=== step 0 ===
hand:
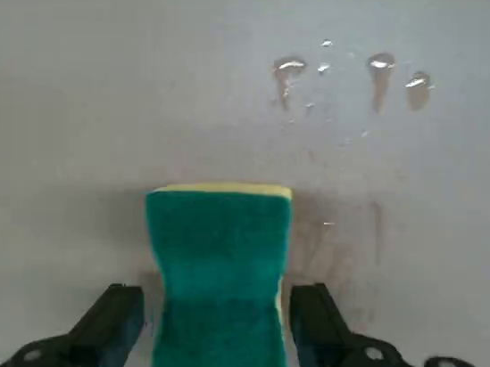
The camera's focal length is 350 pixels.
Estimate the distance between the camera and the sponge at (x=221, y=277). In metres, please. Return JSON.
{"estimate_m": 0.157}
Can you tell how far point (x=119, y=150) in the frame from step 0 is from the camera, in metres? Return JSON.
{"estimate_m": 0.186}
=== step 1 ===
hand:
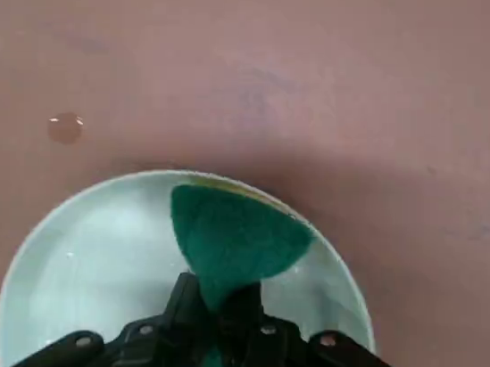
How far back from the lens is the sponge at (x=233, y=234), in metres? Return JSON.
{"estimate_m": 0.131}
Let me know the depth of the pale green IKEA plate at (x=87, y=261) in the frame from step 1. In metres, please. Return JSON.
{"estimate_m": 0.178}
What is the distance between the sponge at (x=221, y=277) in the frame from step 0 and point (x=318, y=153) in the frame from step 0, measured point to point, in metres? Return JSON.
{"estimate_m": 0.078}
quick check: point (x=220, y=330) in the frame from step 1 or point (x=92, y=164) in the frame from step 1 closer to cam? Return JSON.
{"estimate": "point (x=220, y=330) in the frame from step 1"}
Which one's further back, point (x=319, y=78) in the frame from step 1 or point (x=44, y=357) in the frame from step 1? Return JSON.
{"estimate": "point (x=319, y=78) in the frame from step 1"}
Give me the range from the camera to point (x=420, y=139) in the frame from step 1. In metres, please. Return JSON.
{"estimate_m": 0.160}
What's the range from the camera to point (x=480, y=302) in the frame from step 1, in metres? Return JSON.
{"estimate_m": 0.168}
